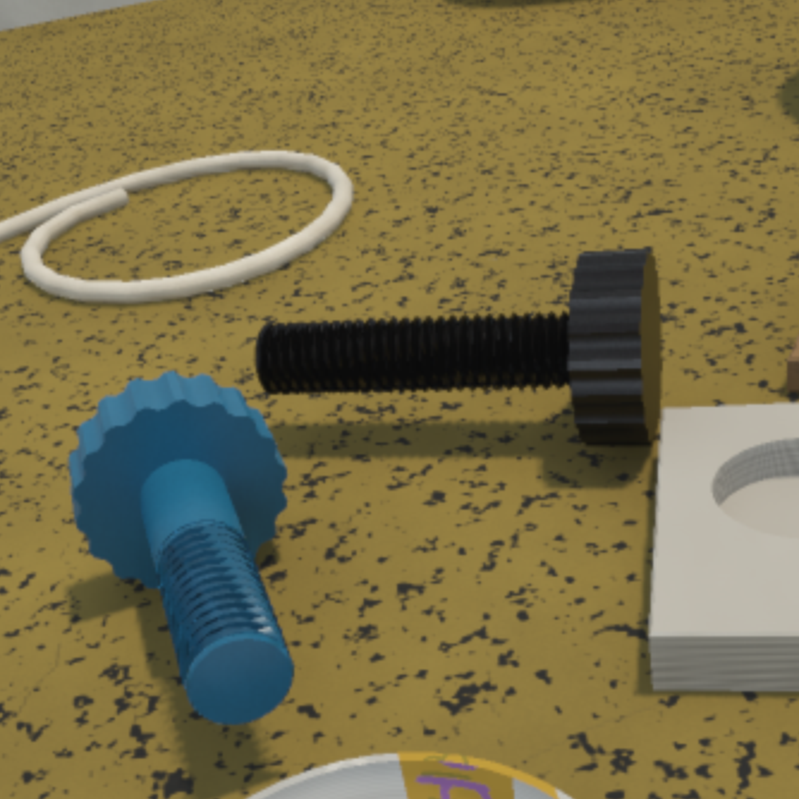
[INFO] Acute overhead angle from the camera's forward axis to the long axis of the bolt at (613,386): 70 deg
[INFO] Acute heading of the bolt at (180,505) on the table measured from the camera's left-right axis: 73 deg
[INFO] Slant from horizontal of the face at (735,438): 1 deg
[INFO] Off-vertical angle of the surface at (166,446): 0 deg
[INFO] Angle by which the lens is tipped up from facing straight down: 63 deg
